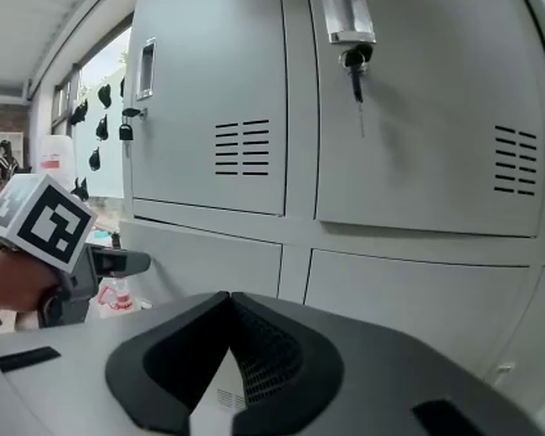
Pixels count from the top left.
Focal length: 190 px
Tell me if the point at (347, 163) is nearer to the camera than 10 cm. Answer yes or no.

no

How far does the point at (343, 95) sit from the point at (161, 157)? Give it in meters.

0.24 m

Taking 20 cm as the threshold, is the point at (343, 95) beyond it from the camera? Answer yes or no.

no

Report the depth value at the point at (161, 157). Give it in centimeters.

23 cm

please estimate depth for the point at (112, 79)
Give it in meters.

1.12 m

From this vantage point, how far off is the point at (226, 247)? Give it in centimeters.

23 cm

